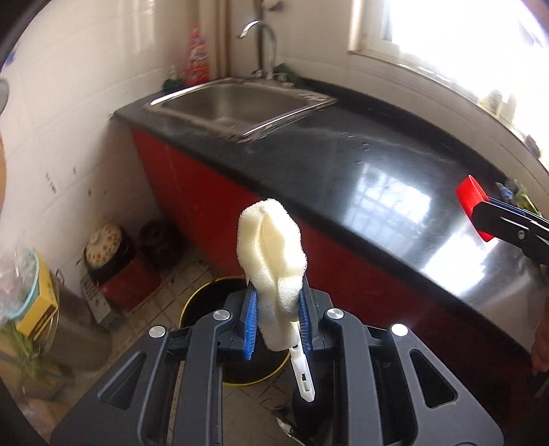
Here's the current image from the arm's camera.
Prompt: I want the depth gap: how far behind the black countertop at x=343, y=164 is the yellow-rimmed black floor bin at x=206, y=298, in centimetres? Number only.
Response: 18.3

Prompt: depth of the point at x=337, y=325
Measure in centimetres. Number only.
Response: 6.6

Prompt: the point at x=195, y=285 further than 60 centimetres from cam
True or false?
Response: true

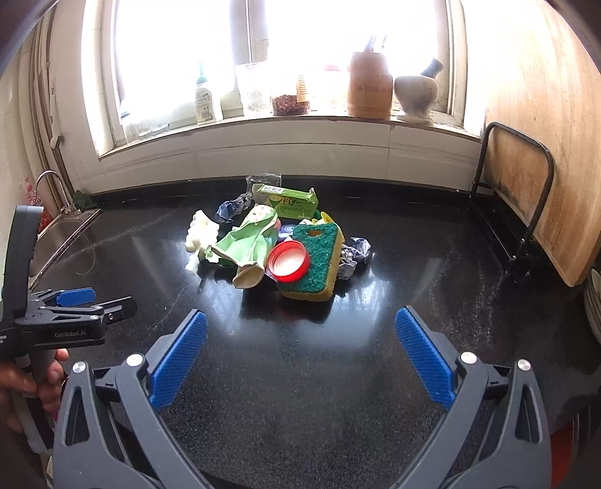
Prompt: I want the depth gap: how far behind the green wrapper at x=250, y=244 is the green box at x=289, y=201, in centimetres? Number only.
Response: 12.1

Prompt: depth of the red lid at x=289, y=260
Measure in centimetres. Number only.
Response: 27.7

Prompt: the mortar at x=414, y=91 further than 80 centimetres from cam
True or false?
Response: false

